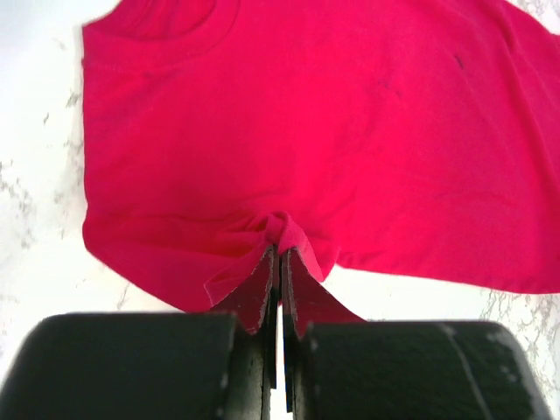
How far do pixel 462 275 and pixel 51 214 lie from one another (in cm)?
38.6

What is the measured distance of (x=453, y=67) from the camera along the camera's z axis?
0.405m

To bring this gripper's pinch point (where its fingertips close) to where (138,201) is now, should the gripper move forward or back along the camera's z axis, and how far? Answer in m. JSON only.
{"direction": "forward", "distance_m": 0.093}

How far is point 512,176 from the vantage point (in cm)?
42.6

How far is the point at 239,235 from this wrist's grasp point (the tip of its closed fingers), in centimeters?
12.0

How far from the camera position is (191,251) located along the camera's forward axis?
0.250 m

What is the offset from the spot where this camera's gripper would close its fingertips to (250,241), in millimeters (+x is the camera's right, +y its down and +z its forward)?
(-25, 5, 117)

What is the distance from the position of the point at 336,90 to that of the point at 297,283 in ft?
0.881

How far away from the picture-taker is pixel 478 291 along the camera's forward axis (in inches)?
15.09

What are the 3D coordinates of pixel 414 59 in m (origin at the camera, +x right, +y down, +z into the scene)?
(0.143, -0.167, 0.376)

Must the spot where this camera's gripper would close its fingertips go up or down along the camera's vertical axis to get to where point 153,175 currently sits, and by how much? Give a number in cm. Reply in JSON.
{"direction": "up", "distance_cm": 4.4}

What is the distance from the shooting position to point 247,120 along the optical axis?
0.930 ft

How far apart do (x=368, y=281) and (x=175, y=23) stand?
0.277 metres

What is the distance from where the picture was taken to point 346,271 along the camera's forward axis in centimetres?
31.5

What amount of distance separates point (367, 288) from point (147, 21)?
291 millimetres

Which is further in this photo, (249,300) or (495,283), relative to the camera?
(495,283)

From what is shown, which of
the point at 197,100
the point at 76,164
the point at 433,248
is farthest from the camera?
the point at 433,248

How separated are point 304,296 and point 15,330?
214mm

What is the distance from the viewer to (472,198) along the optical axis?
1.287 ft

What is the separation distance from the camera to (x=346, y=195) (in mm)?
319

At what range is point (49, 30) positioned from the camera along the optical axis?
236 mm

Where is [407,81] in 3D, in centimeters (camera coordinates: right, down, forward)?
(13.2, -14.0, 36.8)

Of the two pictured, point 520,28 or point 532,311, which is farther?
point 520,28

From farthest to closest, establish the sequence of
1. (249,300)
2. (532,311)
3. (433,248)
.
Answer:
(532,311) > (433,248) > (249,300)

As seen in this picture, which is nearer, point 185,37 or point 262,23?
point 185,37

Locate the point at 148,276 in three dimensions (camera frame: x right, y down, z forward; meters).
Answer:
(-0.095, 0.045, 0.238)

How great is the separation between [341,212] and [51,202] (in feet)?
0.738
